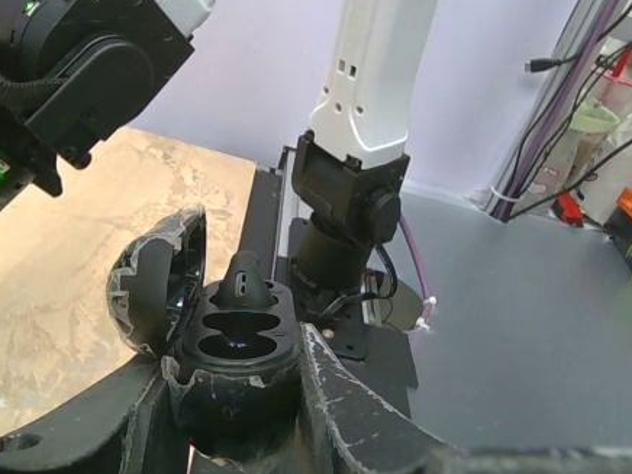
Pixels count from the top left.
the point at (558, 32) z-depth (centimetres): 69.1
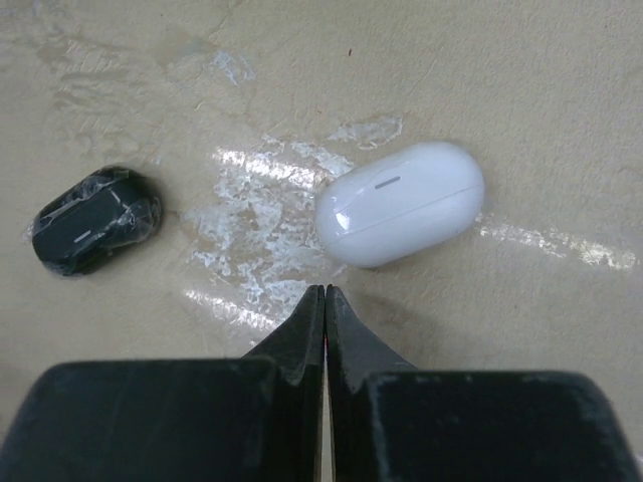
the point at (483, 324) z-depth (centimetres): 16.4
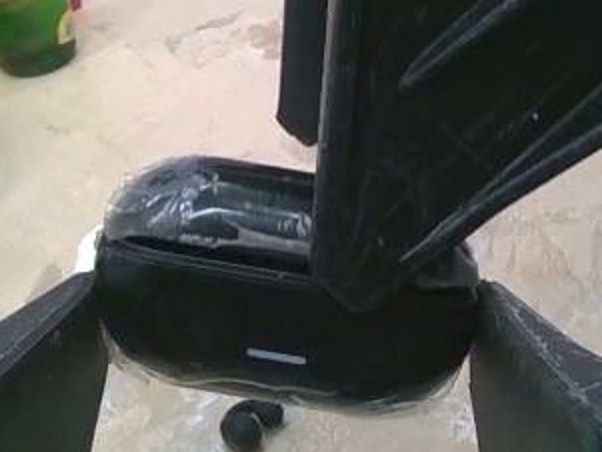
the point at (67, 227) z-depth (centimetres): 43.7
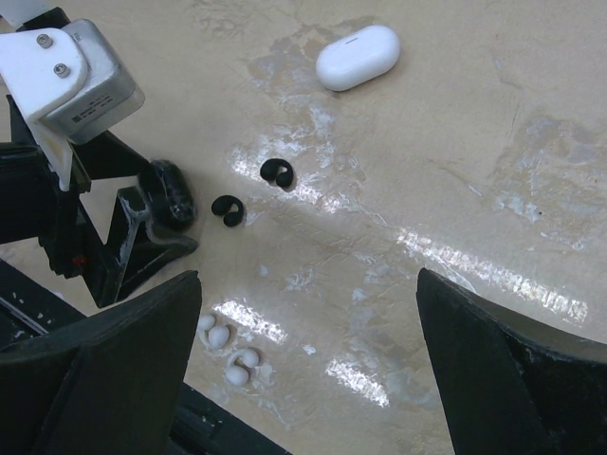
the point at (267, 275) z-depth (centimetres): 29.2
